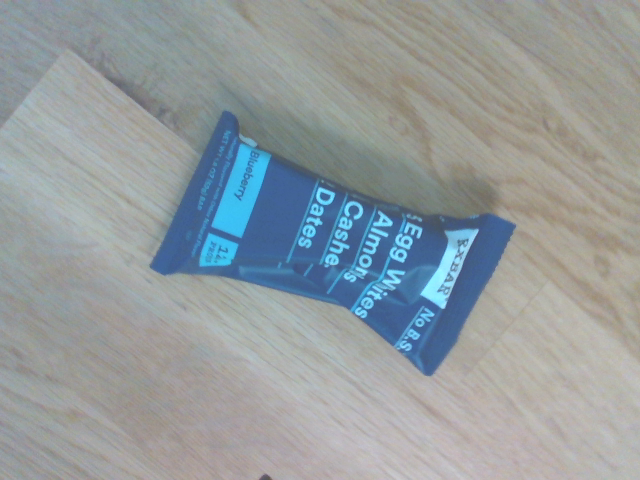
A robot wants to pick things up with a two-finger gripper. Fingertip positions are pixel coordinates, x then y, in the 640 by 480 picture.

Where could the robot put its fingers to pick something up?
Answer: [[231, 301], [292, 136]]

